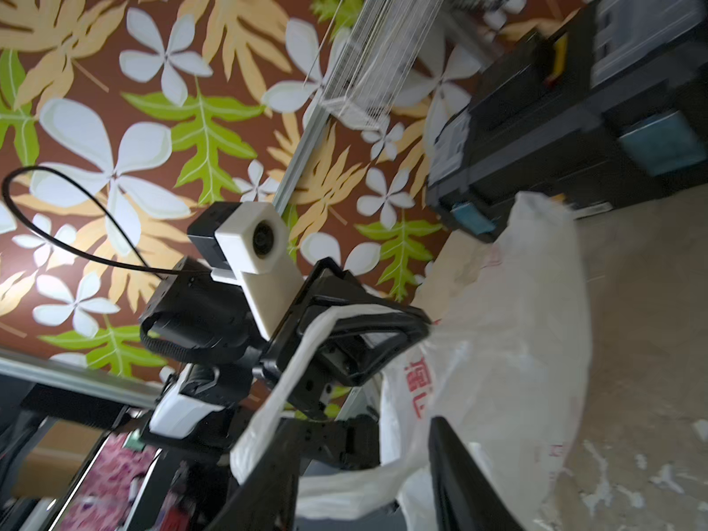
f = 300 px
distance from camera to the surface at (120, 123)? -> 57.3 cm.
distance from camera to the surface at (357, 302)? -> 19.8 cm.
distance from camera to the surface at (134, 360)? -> 71.4 cm.
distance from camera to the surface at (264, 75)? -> 60.2 cm.
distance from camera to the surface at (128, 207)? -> 61.7 cm.
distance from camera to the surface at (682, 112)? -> 26.8 cm.
